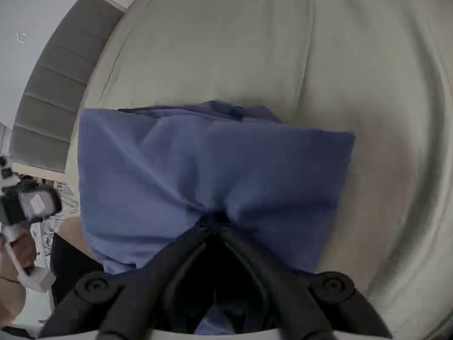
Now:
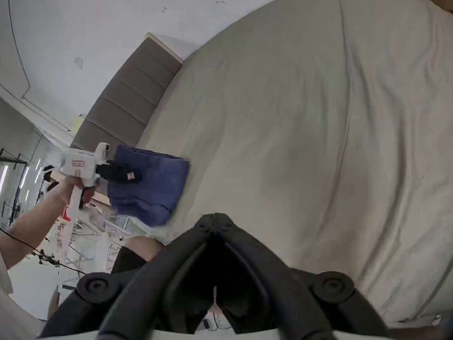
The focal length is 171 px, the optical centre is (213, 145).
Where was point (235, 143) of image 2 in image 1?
[145, 80]
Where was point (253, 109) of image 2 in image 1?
[171, 30]
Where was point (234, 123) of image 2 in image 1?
[149, 54]
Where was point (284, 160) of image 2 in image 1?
[199, 89]
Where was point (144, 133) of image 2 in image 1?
[86, 94]
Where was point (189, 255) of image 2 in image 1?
on the gripper
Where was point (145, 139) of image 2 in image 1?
[86, 100]
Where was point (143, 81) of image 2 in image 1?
[82, 39]
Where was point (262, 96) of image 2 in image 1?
[184, 12]
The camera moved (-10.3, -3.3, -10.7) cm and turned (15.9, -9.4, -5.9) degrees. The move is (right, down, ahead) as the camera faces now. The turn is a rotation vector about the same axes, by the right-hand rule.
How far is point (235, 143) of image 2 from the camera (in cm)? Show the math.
Match in image 1: (145, 80)
Lens distortion: too large to triangulate
Depth by eye ~ 37.6 cm
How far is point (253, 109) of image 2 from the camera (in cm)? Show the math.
Match in image 1: (171, 30)
Lens distortion: too large to triangulate
Depth by eye ~ 38.6 cm
